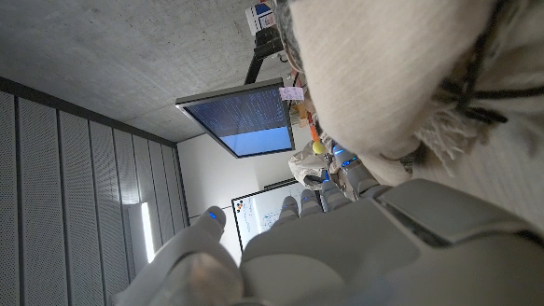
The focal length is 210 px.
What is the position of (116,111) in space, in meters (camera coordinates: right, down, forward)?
(-1.233, -0.298, 1.630)

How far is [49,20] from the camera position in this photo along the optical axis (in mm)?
917

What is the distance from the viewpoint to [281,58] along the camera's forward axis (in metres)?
1.48

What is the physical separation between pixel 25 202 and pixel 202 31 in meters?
1.26

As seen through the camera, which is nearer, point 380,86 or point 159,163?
point 380,86

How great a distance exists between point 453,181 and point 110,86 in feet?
5.77

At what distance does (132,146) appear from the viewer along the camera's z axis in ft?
5.98

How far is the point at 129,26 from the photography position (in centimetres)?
104.2

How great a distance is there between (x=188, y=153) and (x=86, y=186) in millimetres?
1015

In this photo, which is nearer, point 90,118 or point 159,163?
point 90,118

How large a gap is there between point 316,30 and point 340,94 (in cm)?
2.6

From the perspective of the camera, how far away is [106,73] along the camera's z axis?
1259 mm

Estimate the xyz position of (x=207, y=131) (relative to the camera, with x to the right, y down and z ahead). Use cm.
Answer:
(-28.1, -8.6, 90.2)

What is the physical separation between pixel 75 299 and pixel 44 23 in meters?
1.33

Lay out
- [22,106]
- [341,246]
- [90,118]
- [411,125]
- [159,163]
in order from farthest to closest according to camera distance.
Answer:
[159,163] > [90,118] > [22,106] > [411,125] > [341,246]

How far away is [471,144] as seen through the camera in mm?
141

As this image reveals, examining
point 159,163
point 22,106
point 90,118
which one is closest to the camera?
point 22,106

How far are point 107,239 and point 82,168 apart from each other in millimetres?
481

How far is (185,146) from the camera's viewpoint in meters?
2.33

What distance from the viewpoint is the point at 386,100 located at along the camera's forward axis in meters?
0.08

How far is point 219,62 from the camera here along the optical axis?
1.44 m

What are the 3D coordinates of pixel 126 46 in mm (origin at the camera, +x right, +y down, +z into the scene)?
(-790, -530, 1133)
